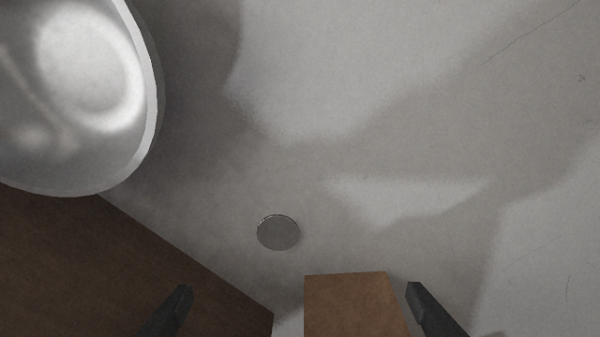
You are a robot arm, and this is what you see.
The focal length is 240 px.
Please report the distance between the lens and the coin at (277, 232). Report lengths in mm.
Answer:
Depth: 129 mm.
Find the distance between the bowl at (76, 95) and the camera. Report lengths in mm.
Answer:
The depth is 101 mm.
Can you tell how far the point at (266, 33) is from the camera? Report lengths in mm.
Answer:
Depth: 94 mm.
How far is it from the bowl at (76, 95) over to the coin at (277, 232)? Report lengths in mm.
Answer:
Approximately 109 mm.
Where along the depth axis is the point at (456, 198), counting from the camera? Report lengths in mm.
Answer:
It's roughly 121 mm from the lens.
Give the depth of the point at (173, 173) relative to the camera. Report lengths in mm.
Answer:
The point at (173, 173) sits about 119 mm away.
Give the depth of the point at (187, 41) relative to the camera. Report lengths in mm.
Answer:
Its depth is about 96 mm.
